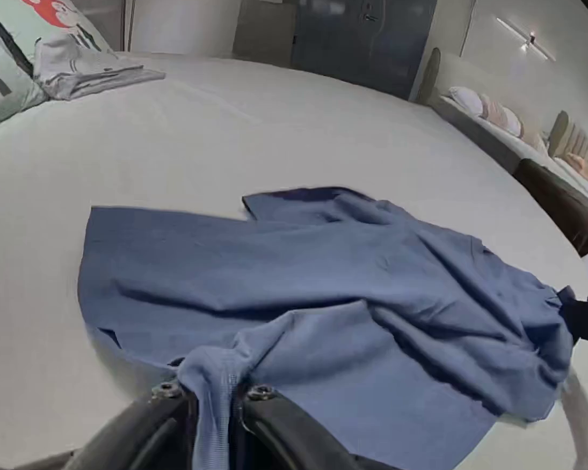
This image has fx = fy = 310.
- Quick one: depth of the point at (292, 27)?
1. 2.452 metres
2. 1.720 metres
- 2. 1.720 metres
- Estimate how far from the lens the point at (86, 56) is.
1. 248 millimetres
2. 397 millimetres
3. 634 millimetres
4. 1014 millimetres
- 3. 634 millimetres
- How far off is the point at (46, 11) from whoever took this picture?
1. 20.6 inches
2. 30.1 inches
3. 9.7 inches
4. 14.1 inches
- 1. 20.6 inches
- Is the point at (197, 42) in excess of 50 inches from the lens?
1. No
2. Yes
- 2. Yes
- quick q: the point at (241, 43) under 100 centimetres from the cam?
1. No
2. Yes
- 1. No
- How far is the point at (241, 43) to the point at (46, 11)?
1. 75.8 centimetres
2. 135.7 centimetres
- 2. 135.7 centimetres
